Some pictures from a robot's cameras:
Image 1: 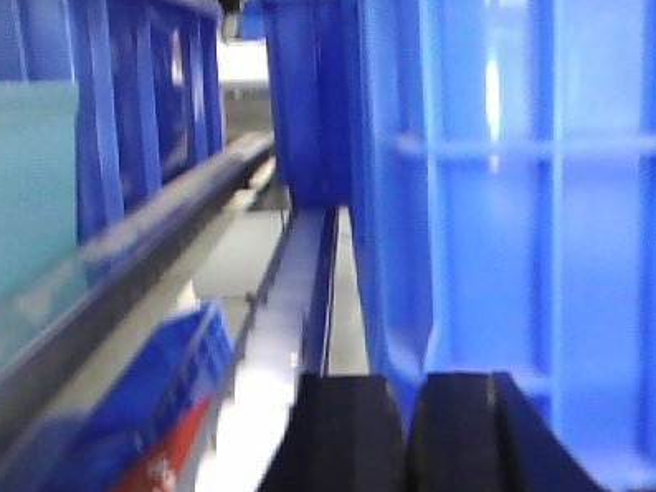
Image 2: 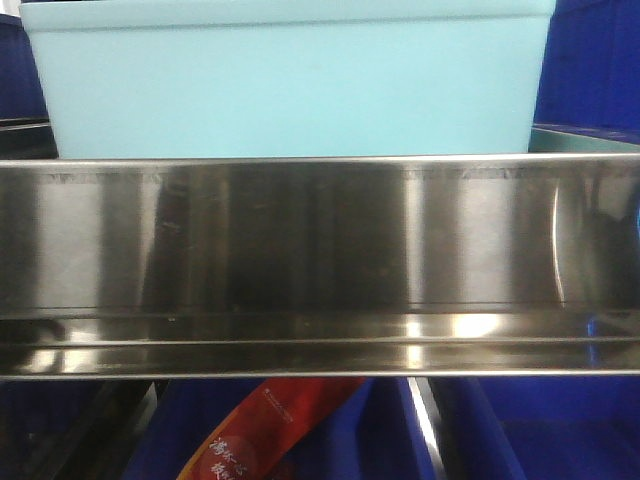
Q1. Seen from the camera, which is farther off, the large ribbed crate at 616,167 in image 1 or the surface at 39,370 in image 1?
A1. The surface at 39,370 in image 1 is farther.

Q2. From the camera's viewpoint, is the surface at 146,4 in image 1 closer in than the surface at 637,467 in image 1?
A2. Nope

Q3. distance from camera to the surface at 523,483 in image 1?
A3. Around 0.085 metres.

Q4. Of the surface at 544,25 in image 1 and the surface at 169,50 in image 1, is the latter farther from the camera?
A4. Yep

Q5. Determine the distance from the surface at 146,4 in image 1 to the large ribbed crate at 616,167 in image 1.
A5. The distance is about 0.462 metres.

